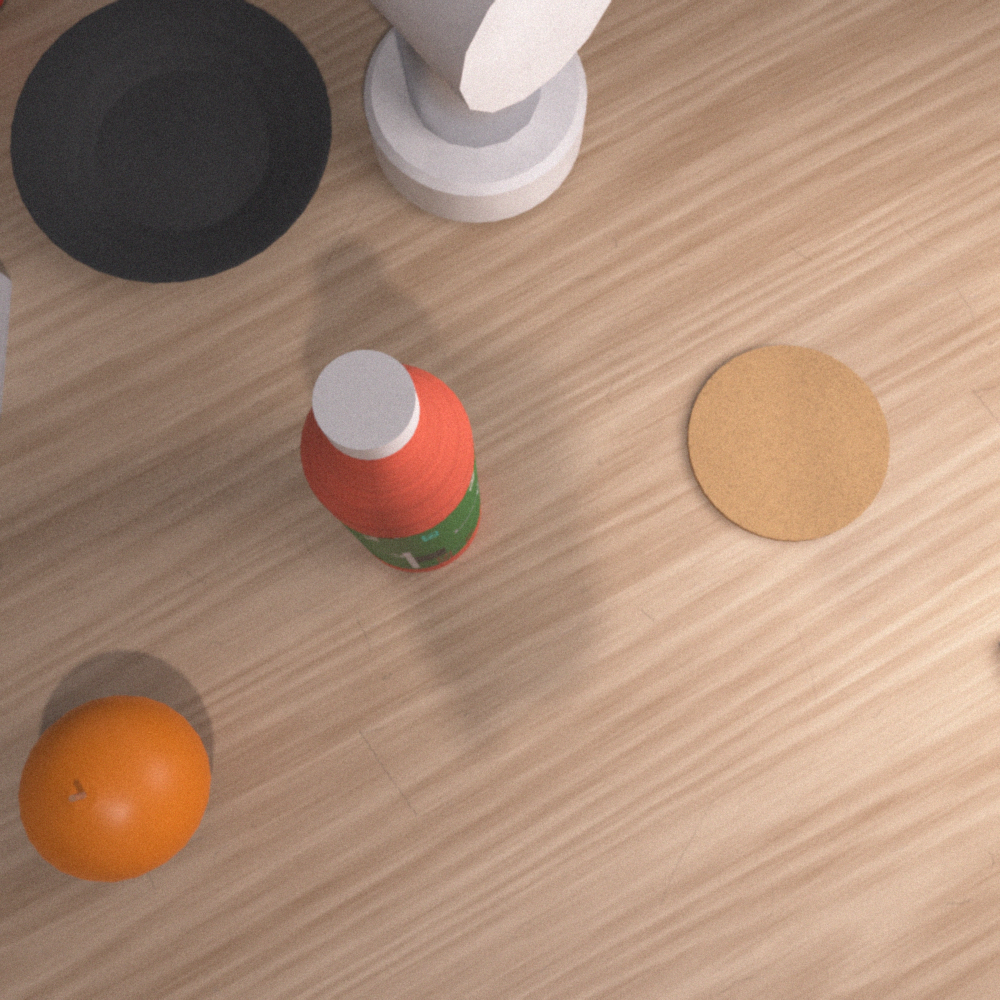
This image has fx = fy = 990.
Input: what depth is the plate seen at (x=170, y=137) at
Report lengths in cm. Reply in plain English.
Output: Depth: 50.0 centimeters.
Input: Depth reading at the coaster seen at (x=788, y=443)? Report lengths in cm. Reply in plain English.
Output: The depth is 47.0 centimeters.
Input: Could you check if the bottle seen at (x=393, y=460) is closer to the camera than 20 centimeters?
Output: No
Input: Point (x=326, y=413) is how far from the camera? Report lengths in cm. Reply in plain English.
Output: 28.6 centimeters.
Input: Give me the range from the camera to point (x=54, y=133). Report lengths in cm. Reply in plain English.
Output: It's about 49.1 centimeters away.
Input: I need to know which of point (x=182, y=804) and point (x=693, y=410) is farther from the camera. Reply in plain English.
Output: It would be point (x=693, y=410).
